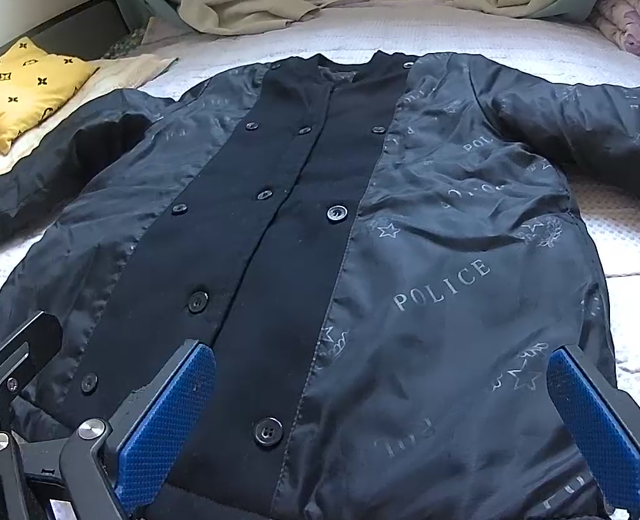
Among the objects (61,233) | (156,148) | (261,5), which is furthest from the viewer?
(261,5)

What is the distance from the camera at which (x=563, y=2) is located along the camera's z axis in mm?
581

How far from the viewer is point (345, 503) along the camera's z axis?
14.0 centimetres

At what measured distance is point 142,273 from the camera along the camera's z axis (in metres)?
0.274

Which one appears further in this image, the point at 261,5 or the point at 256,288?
the point at 261,5

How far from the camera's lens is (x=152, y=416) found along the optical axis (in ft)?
0.275

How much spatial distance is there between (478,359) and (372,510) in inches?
3.35

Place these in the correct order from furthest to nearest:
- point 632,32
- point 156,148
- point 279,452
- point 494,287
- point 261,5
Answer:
1. point 261,5
2. point 632,32
3. point 156,148
4. point 494,287
5. point 279,452

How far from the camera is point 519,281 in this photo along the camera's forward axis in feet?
0.632

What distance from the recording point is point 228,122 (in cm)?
44.9

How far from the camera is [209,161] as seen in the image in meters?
0.390

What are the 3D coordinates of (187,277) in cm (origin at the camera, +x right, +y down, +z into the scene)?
(-9.3, 1.3, 26.3)

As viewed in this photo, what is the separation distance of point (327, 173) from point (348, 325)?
0.574ft

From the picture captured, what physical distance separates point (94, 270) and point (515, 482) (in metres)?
0.313

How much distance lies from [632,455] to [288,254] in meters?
0.230

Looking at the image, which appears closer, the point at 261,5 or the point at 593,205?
the point at 593,205

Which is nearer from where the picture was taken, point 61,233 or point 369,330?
point 369,330

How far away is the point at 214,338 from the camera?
0.732ft

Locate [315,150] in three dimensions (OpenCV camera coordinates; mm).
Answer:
(-6, -108, 379)

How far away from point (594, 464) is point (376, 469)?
0.096m

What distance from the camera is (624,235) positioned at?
0.732ft

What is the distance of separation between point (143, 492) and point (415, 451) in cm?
11.4

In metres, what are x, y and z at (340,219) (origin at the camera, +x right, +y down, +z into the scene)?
(0.014, -0.029, 0.281)
